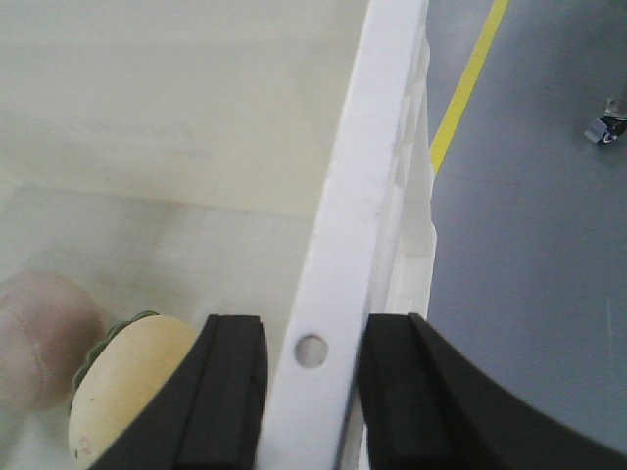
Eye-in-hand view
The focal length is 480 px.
(1) Depth to pixel (362, 282), please. Answer in millimetres. A rough figure will do.
Solution: 103 millimeters.
(2) How far into the scene is pixel (357, 323), counting from the camera? Answer in millimetres. A rough figure will do.
Solution: Somewhere near 98 millimeters.
(3) What is the distance between the camera and pixel (568, 217)? Answer in millimetres. A rough figure will do.
Solution: About 1313 millimeters.
(4) Estimate depth: pixel (502, 443). Answer in millimetres. A rough figure will do.
Solution: Looks like 64 millimeters.
